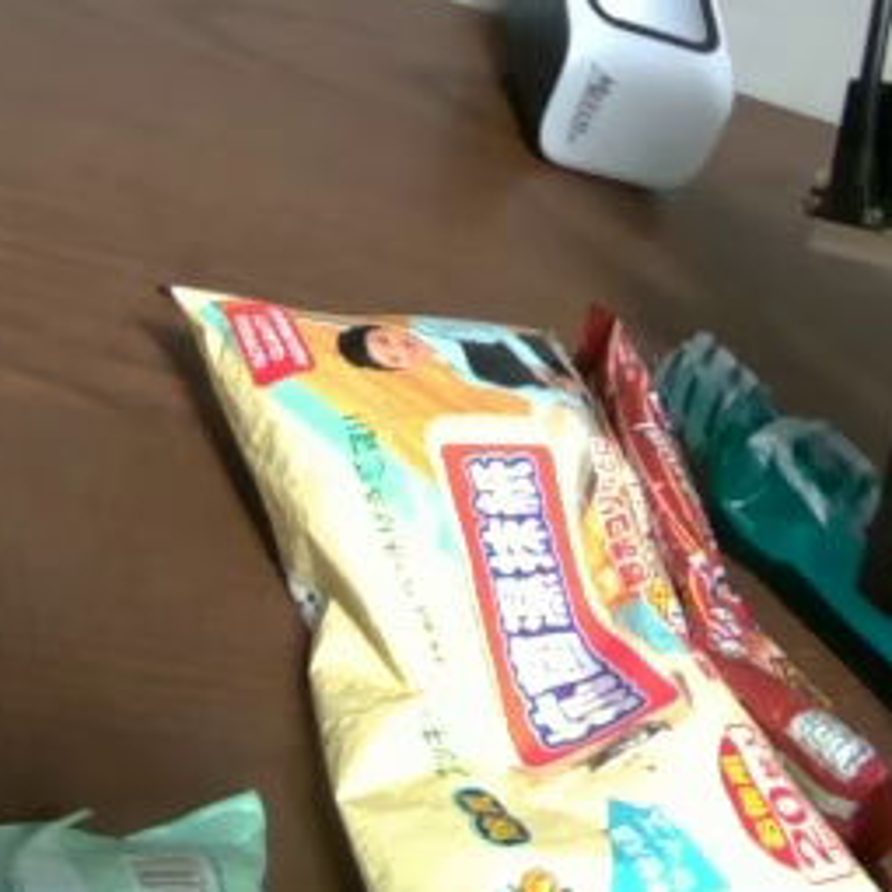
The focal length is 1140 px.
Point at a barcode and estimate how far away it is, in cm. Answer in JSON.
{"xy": [173, 876], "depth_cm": 20.8}
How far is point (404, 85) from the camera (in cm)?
51.2
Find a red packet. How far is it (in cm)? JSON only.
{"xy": [827, 753], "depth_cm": 27.8}
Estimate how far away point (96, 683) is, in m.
0.25
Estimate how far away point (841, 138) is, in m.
0.32
